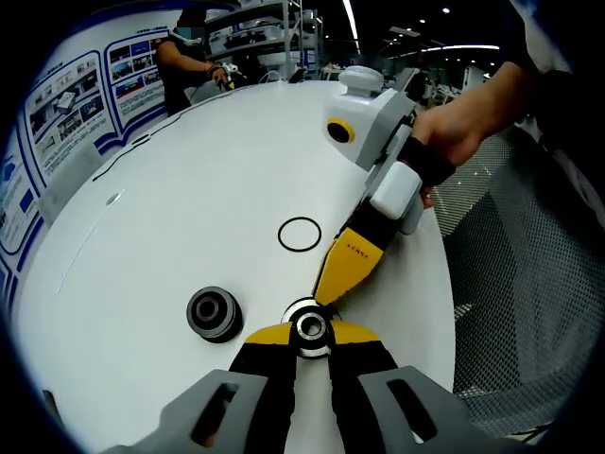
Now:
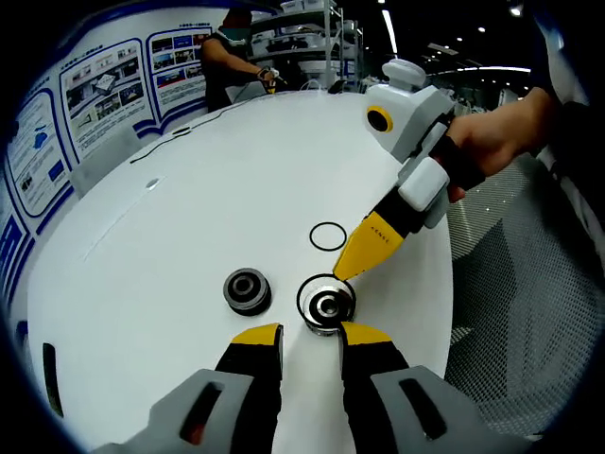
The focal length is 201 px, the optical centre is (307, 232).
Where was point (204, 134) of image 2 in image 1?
[163, 140]
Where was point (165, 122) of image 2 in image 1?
[127, 133]
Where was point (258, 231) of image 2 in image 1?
[220, 239]
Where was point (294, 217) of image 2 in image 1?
[258, 217]
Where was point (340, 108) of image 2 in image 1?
[301, 98]
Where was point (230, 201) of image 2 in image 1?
[188, 209]
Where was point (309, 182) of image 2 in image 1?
[272, 176]
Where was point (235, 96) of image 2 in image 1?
[191, 95]
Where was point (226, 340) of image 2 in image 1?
[203, 371]
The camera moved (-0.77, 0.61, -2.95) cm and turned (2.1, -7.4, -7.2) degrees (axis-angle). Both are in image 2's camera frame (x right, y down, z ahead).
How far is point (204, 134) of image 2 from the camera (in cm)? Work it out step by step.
Match in image 1: (163, 140)
Lens distortion: too large to triangulate
Depth ~ 59.8 cm
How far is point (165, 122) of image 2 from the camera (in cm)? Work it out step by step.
Match in image 1: (127, 133)
Lens distortion: too large to triangulate
Depth ~ 154.5 cm
